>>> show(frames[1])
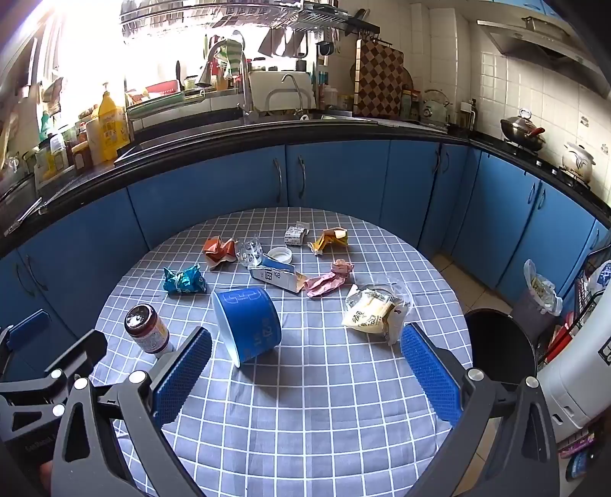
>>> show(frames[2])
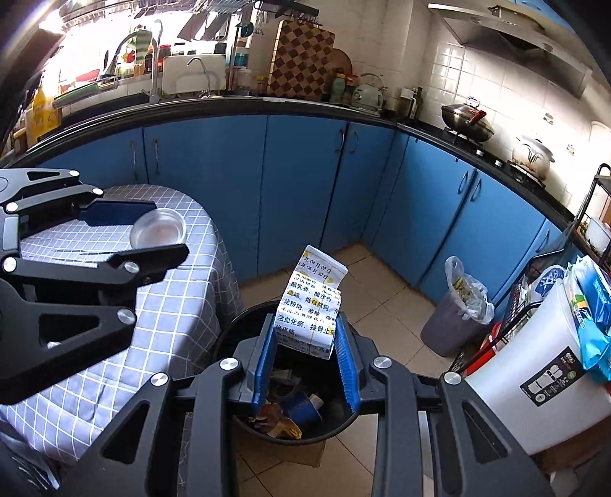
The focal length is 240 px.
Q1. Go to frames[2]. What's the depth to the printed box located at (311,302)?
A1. 121 mm.

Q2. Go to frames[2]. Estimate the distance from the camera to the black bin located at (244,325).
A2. 349 mm.

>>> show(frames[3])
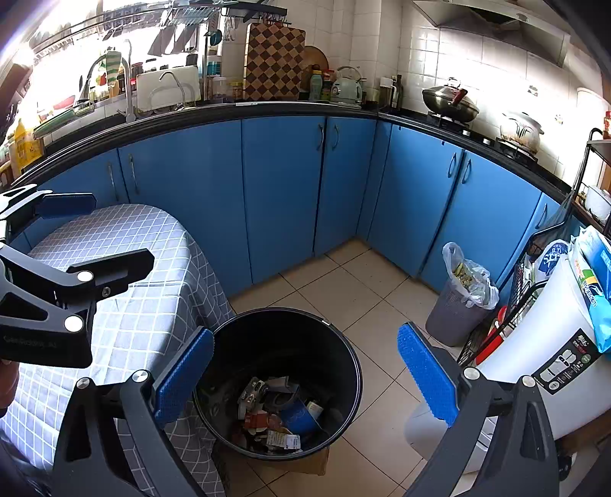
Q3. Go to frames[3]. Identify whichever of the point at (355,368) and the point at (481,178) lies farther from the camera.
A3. The point at (481,178).

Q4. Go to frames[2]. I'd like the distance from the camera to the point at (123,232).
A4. 325 mm.

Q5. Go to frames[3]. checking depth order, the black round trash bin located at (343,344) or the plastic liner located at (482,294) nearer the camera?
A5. The black round trash bin.

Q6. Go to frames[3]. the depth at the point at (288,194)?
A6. 900 mm.

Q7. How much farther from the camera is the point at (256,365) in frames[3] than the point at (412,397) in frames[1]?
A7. 232 mm.

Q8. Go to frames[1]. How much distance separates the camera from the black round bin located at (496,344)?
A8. 375 mm.

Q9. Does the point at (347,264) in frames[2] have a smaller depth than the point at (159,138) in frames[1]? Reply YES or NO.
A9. NO.

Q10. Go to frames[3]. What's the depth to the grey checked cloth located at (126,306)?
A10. 238 mm.

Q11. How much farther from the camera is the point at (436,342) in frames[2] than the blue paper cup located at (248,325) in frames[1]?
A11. 697 mm.

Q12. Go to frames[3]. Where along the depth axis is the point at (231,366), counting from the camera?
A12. 389 mm.

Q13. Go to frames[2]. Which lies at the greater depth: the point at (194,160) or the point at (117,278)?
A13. The point at (194,160).

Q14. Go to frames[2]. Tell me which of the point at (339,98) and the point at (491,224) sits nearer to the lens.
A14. The point at (491,224).

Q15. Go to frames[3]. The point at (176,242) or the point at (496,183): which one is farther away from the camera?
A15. The point at (496,183).

